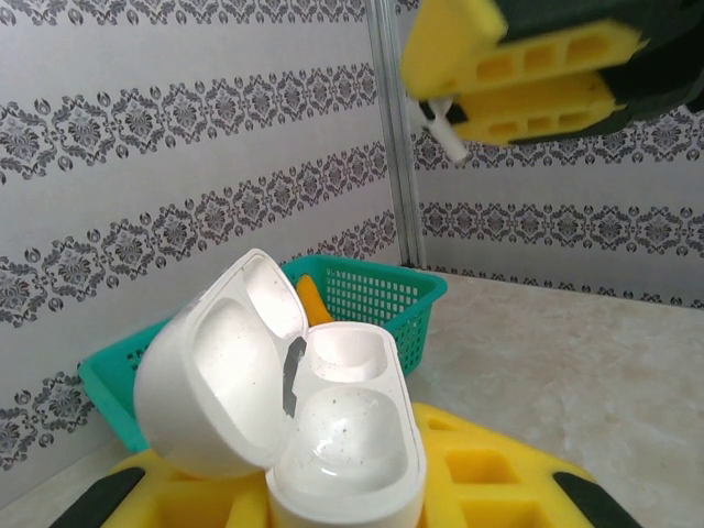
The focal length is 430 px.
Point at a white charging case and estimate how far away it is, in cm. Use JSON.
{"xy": [245, 391], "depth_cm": 6.2}
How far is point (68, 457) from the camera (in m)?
0.473
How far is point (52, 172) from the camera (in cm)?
43.4
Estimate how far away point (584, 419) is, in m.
0.406
